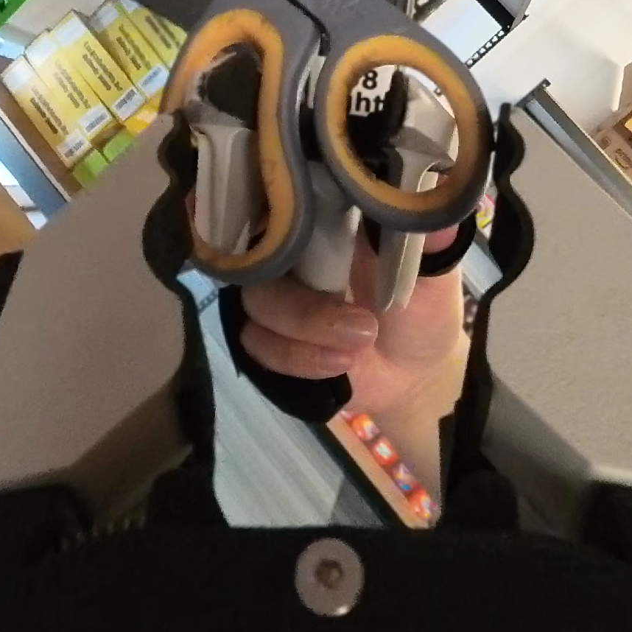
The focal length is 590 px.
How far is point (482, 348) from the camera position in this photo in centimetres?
7.7

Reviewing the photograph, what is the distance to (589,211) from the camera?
3.68 inches

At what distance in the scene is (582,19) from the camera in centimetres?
273.5

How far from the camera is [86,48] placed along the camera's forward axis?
110.4 cm

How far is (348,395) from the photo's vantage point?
0.237m
